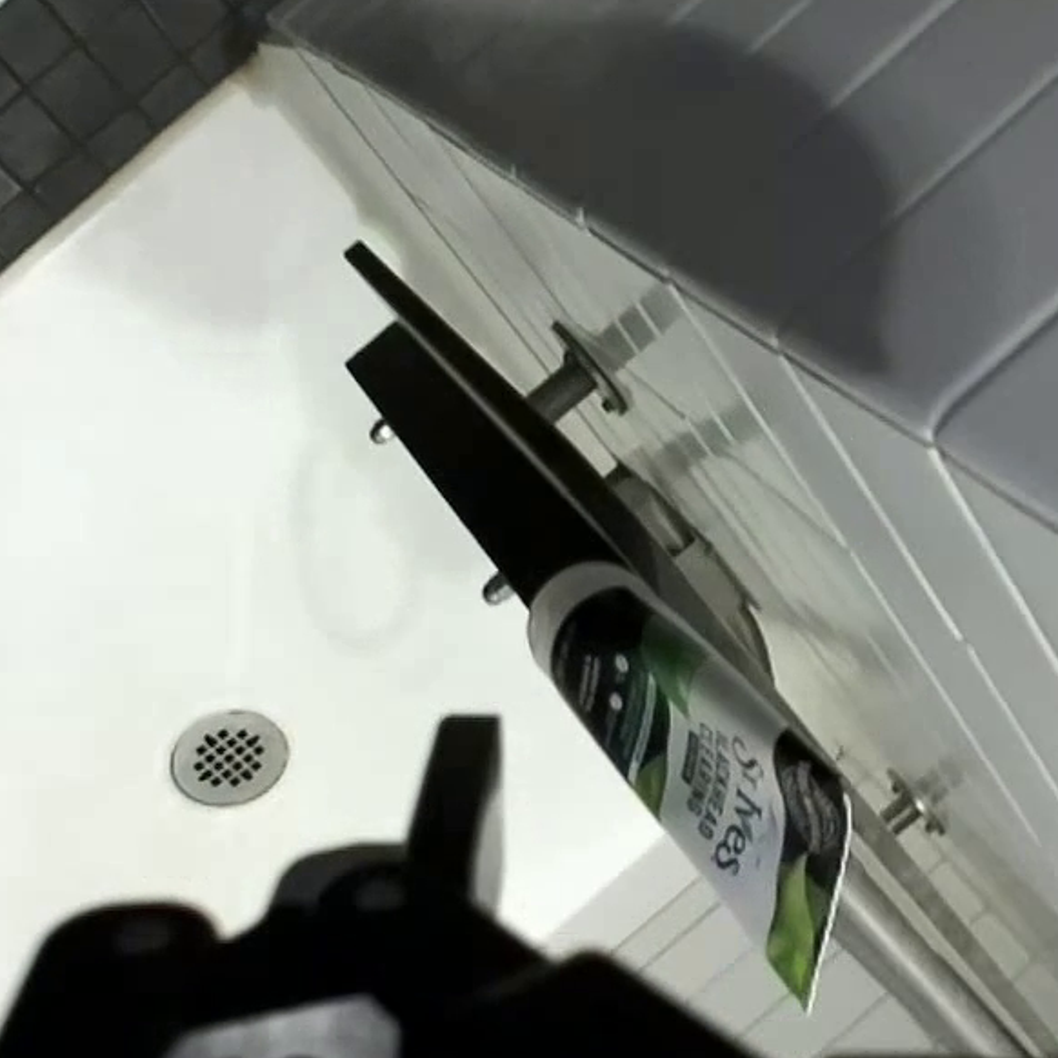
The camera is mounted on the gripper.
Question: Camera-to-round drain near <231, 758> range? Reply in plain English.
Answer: About 4.5 ft from the camera.

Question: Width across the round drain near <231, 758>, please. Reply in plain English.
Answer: 0.4 ft, roughly.

